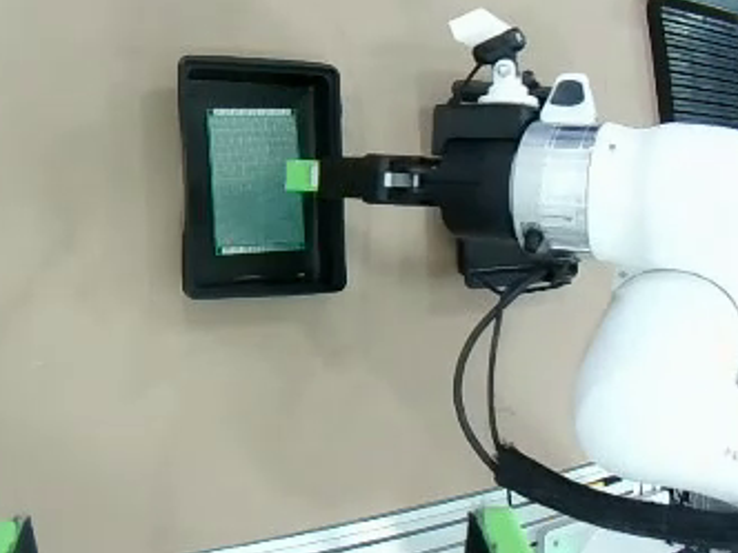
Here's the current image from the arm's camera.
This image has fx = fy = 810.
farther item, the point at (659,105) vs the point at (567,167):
The point at (659,105).
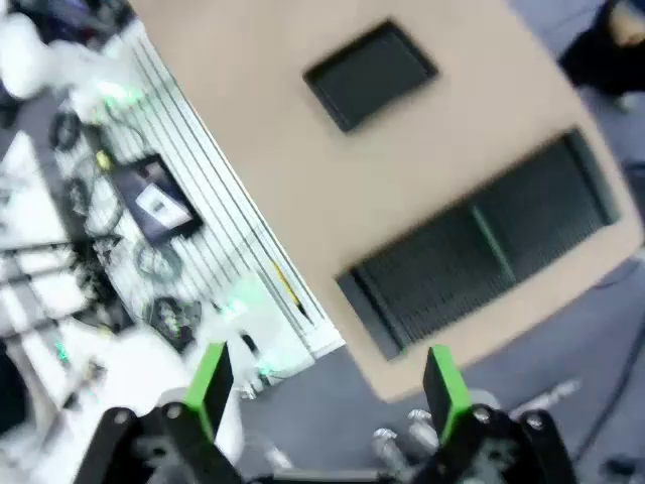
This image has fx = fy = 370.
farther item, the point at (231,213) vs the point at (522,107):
The point at (231,213).
